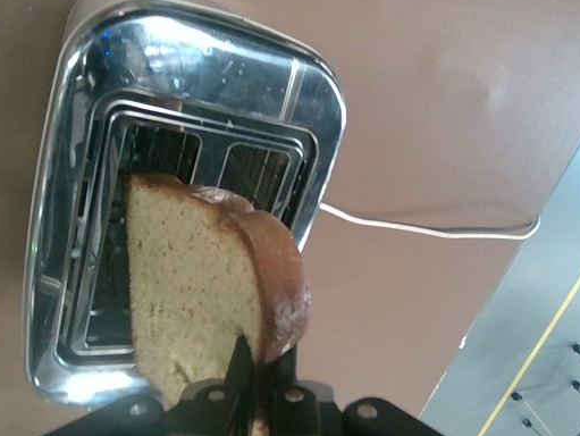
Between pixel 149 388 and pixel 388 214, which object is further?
pixel 388 214

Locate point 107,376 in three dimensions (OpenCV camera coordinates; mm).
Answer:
(-111, 96, 271)

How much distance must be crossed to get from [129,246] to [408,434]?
17.6 centimetres

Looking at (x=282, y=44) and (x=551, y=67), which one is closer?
(x=282, y=44)

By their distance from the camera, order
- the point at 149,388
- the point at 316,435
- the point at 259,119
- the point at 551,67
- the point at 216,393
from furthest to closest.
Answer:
1. the point at 551,67
2. the point at 149,388
3. the point at 259,119
4. the point at 216,393
5. the point at 316,435

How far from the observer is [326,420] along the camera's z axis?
11.5 centimetres

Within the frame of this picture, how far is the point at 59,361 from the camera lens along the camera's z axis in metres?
0.254

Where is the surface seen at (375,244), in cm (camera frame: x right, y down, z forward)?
(11.1, 3.5, 57.3)

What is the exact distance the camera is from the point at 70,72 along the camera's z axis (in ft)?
0.619

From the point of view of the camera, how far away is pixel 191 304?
0.619 feet

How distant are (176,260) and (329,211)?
0.336 meters

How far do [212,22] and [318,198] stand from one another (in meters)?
0.118

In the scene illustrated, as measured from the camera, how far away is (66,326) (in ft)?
0.810

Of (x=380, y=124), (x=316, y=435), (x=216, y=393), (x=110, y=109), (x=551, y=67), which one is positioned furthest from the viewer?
(x=551, y=67)

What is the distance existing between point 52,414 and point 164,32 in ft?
1.598

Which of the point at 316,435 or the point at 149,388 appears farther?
the point at 149,388

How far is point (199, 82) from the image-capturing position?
20.7cm

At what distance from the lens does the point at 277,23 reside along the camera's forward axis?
0.386 m

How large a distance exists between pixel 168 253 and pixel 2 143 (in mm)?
243

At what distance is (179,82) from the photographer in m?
0.204

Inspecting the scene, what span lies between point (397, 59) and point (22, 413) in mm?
557

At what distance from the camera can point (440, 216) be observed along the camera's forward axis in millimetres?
596

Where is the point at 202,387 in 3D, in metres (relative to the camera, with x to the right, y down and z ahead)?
(-0.024, 0.047, 0.124)
